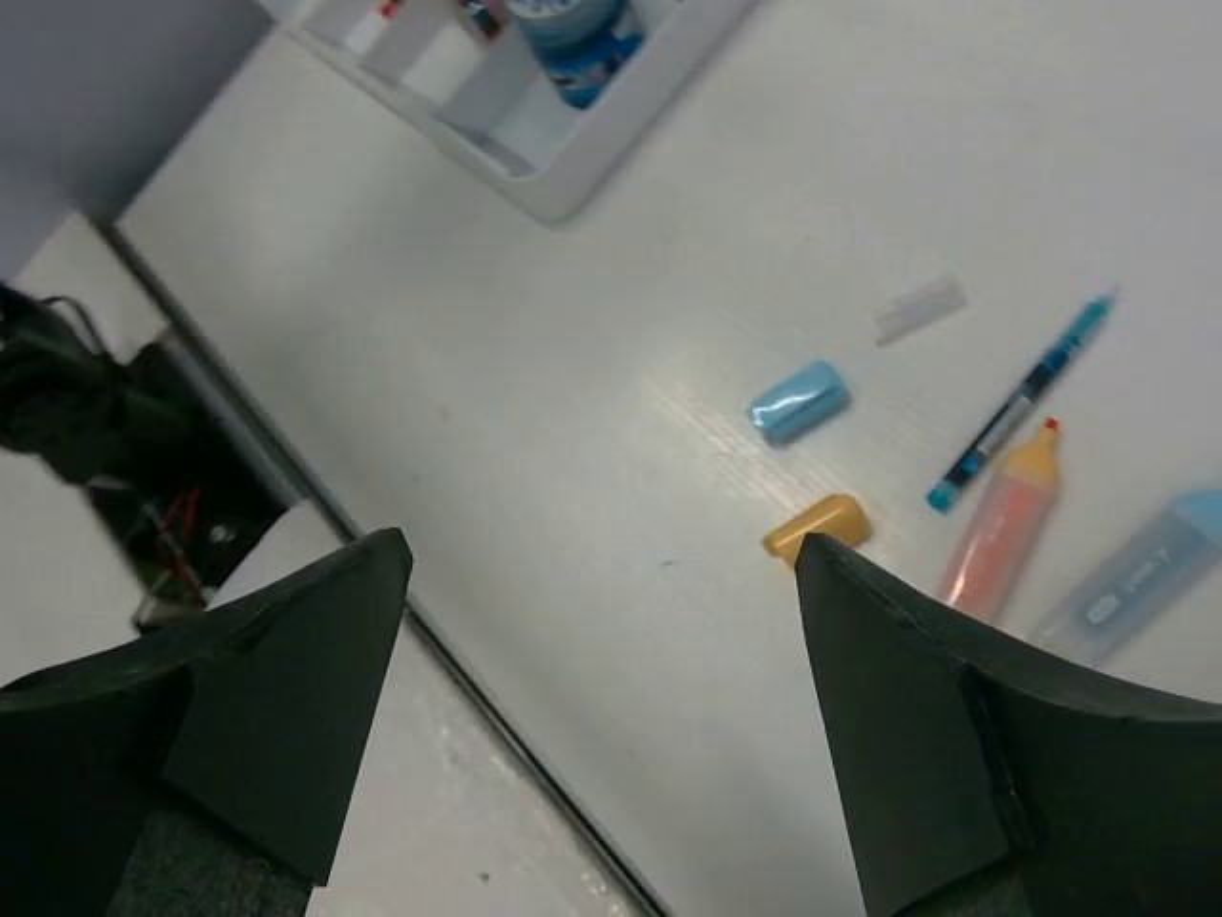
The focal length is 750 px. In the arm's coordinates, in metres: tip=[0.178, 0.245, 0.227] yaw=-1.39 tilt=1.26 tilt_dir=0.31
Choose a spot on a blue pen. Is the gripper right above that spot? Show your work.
Blue pen: pixel (1058, 358)
Spot straight below the gripper: (799, 653)
Offset right in the image ≈ 0.121 m
Offset up in the image ≈ 0.117 m
Image right, in the arm's axes = (cos(yaw), sin(yaw)) = (cos(-1.39), sin(-1.39)) = (0.180, -0.984)
Image up, in the arm's axes = (-sin(yaw), cos(yaw)) = (0.984, 0.180)
Move = offset right · image right + offset up · image up = 0.121 · (0.180, -0.984) + 0.117 · (0.984, 0.180) = (0.137, -0.098) m
Goal = tip + move = (0.178, 0.245) + (0.137, -0.098) = (0.315, 0.147) m
Distance to move = √(0.137² + (-0.098)²) = 0.168 m
Lined up (within 0.02 m)? 0.168 ≥ 0.02, so no
